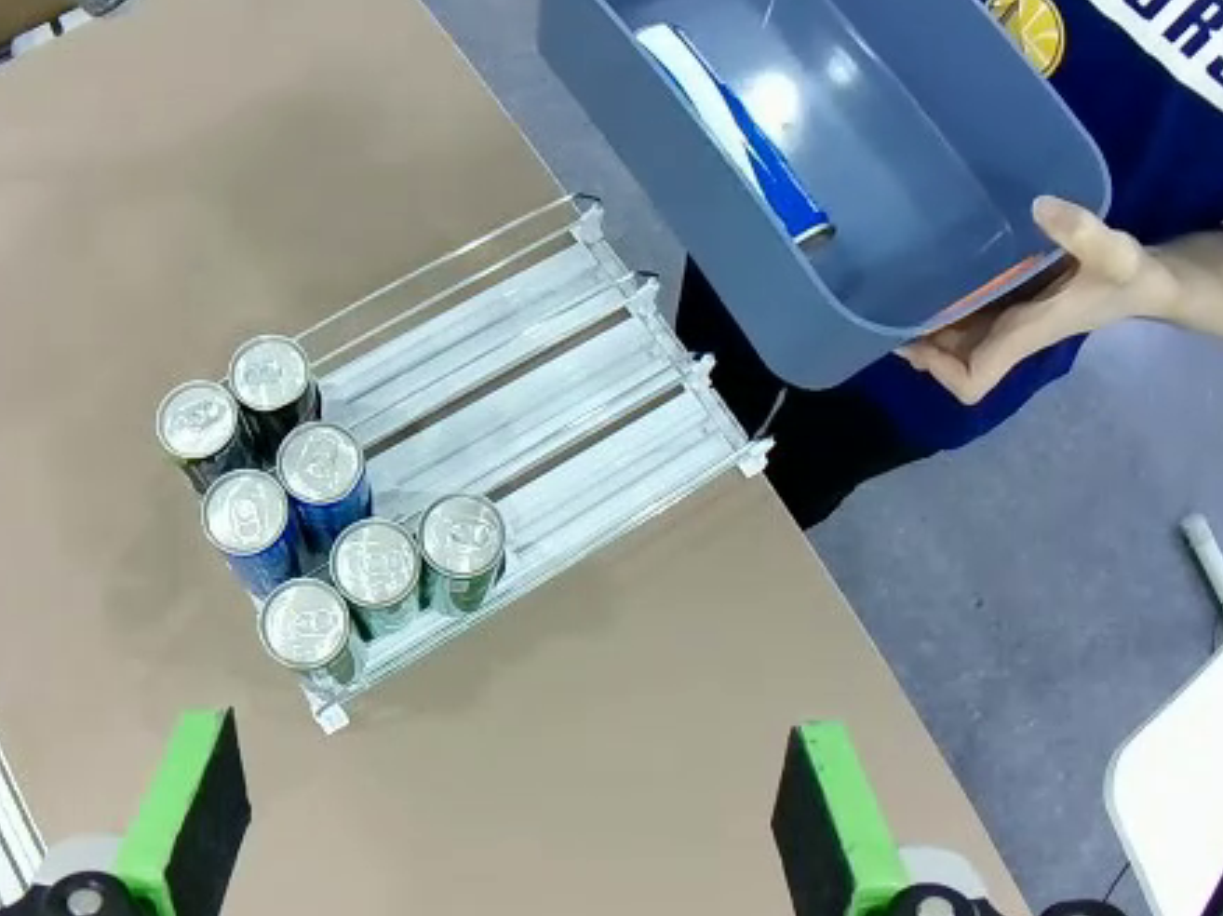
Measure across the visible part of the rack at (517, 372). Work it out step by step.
Actual size ≈ 26.1 cm
Edges: (368, 297), (543, 582)
Apparent size = √((543 - 368)² + (582 - 297)²) = 334 px
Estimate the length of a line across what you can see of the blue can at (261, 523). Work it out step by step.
Actual size ≈ 4.7 cm
Edges: (220, 551), (288, 506)
Apparent size = √((288 - 220)² + (551 - 506)²) = 82 px
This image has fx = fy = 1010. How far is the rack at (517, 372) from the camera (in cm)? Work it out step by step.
Distance from the camera = focal length × actual size / apparent size = 1010 × 26.1 / 334 = 78.9 cm
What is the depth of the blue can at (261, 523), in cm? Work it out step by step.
Distance from the camera = focal length × actual size / apparent size = 1010 × 4.7 / 82 = 57.9 cm
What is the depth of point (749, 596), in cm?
72.0
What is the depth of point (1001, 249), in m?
0.52
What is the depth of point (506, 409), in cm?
74.8
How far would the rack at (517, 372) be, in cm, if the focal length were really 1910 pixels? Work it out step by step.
Distance from the camera = focal length × actual size / apparent size = 1910 × 26.1 / 334 = 149.3 cm
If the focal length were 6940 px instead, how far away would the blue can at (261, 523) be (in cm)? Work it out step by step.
Distance from the camera = focal length × actual size / apparent size = 6940 × 4.7 / 82 = 397.8 cm
